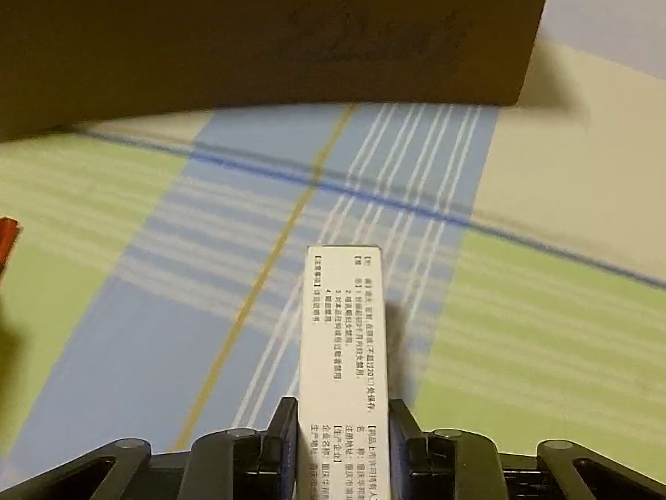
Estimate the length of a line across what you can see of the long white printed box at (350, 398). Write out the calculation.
Physical size ≈ 2.2 cm
Edge pixels: (298, 398), (388, 398)
Size in the image = 388 − 298 = 90 px
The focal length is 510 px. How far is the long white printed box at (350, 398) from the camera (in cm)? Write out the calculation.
Distance = focal length × physical size ÷ size in the image = 510 × 2.2 ÷ 90 = 12.5 cm
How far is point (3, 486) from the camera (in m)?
0.166
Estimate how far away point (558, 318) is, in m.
0.198
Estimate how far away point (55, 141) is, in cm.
26.5
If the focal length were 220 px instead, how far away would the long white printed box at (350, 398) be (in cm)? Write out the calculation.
Distance = focal length × physical size ÷ size in the image = 220 × 2.2 ÷ 90 = 5.4 cm
